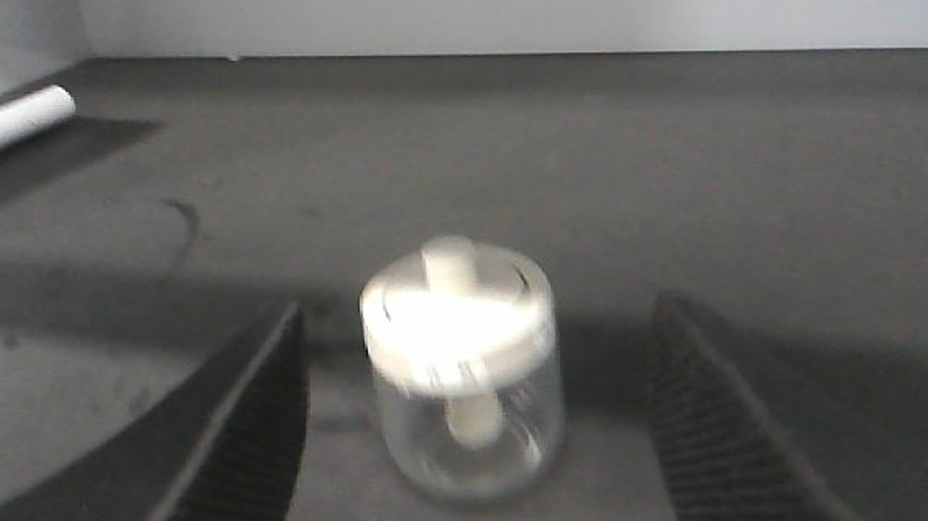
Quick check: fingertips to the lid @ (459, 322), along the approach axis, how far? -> 18.2 centimeters
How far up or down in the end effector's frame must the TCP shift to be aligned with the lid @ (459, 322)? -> 11.3 centimeters down
